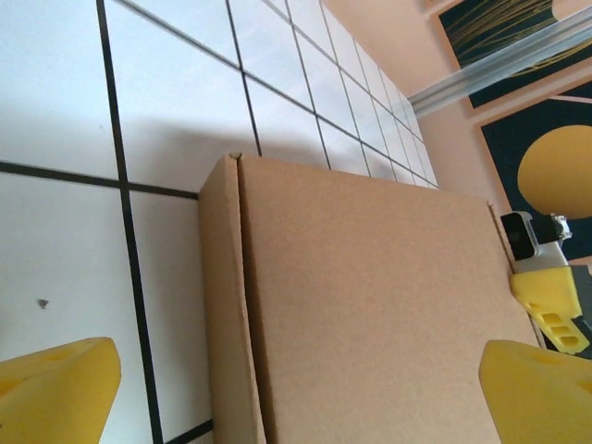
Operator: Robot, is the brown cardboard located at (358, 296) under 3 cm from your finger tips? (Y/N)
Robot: N.
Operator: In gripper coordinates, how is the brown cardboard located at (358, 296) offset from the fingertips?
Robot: Right by 2.6 cm, then down by 2.7 cm, then forward by 6.1 cm.
